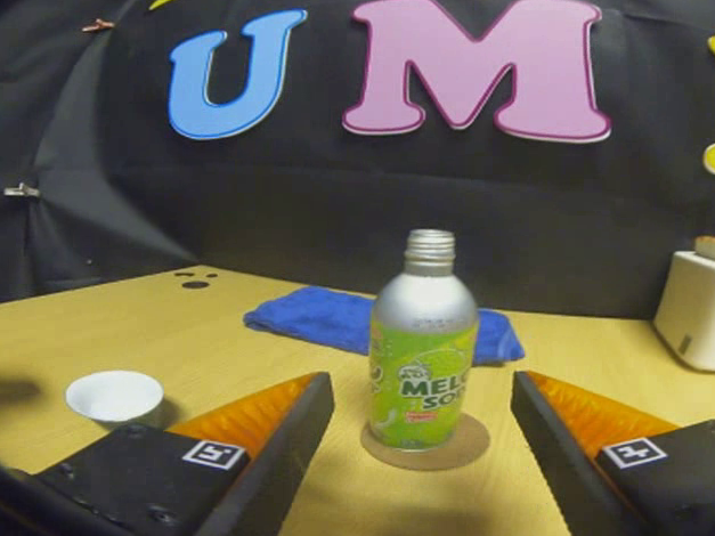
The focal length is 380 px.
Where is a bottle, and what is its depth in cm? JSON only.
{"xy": [427, 316], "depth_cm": 20.1}
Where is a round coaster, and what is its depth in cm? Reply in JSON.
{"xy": [468, 445], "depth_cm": 23.9}
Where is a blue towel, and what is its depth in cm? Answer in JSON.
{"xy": [315, 314], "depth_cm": 45.8}
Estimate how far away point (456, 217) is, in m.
0.556
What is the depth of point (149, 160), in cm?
66.0
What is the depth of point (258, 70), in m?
0.545
